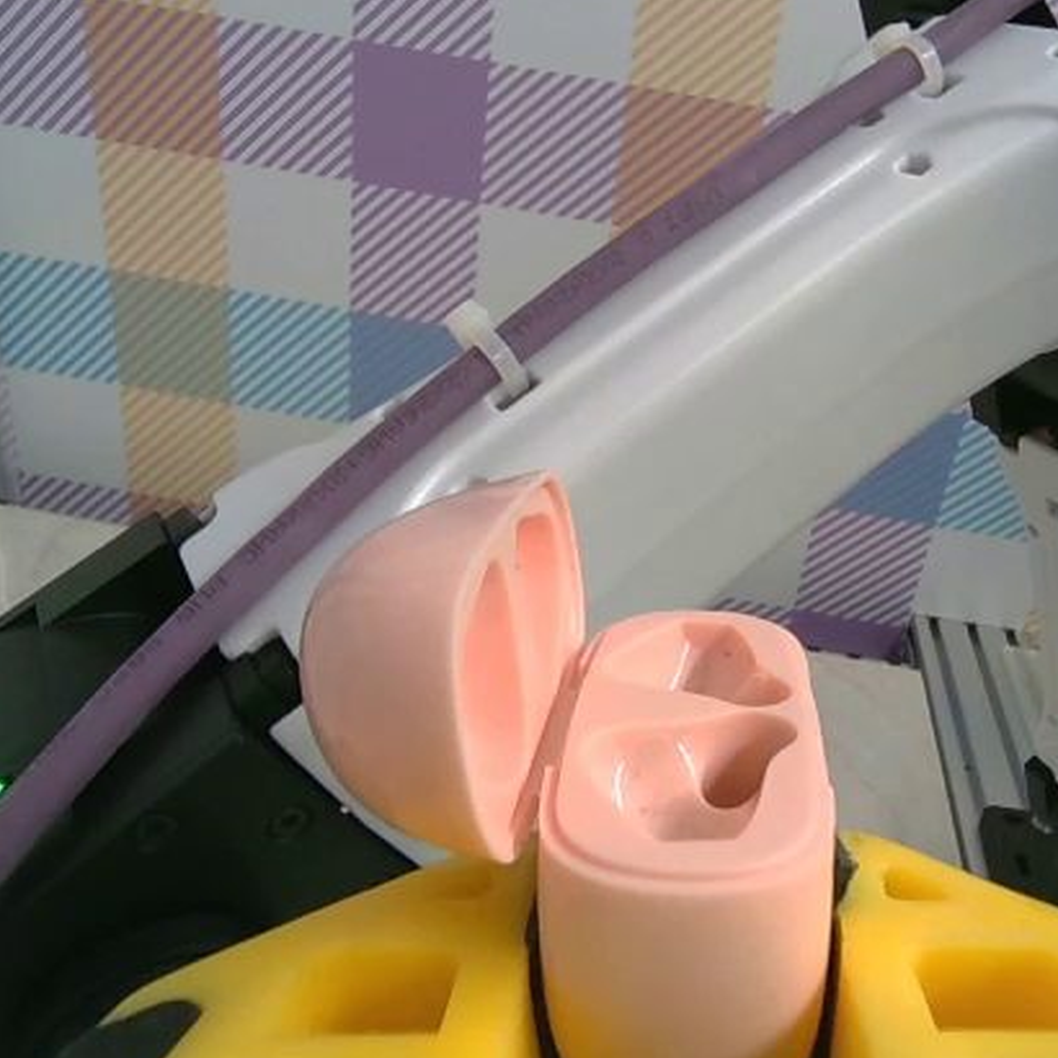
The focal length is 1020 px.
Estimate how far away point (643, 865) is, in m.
0.061
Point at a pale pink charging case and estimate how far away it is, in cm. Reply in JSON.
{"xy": [679, 925], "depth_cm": 6.0}
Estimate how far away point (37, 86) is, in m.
0.666
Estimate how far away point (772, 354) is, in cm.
16.4
